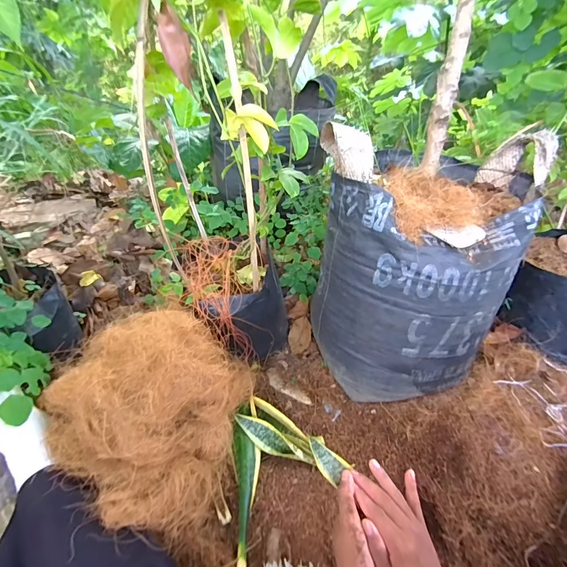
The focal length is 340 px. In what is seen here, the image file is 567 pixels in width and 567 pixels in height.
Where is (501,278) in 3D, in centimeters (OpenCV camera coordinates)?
(36.3, -0.8, 56.7)

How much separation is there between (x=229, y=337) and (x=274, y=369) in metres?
0.160

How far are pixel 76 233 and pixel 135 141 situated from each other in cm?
35.7

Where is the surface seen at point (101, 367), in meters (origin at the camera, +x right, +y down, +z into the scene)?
(-0.279, 0.128, 0.524)

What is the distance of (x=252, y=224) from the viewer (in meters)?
0.557

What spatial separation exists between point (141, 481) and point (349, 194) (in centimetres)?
54.7

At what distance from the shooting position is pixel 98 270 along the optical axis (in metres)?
0.914

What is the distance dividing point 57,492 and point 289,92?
103.3 cm

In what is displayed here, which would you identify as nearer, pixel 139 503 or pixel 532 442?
pixel 139 503

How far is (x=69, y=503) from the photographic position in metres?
0.498

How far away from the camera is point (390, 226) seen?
537 mm

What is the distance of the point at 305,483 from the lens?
0.604 m

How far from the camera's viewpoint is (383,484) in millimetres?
447

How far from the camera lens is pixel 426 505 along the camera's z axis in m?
0.575

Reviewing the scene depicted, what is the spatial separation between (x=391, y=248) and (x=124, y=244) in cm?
79.1

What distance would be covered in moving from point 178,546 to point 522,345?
30.06 inches

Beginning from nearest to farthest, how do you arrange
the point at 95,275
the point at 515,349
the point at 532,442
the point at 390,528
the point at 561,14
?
1. the point at 390,528
2. the point at 532,442
3. the point at 515,349
4. the point at 95,275
5. the point at 561,14

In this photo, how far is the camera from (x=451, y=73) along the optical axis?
0.546 metres

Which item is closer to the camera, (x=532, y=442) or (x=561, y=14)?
(x=532, y=442)

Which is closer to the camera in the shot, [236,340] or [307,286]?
[236,340]

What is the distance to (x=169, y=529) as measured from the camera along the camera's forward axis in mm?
506

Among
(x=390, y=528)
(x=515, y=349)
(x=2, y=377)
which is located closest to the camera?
(x=390, y=528)

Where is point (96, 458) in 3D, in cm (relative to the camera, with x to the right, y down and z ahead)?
(-28.4, 26.6, 51.9)
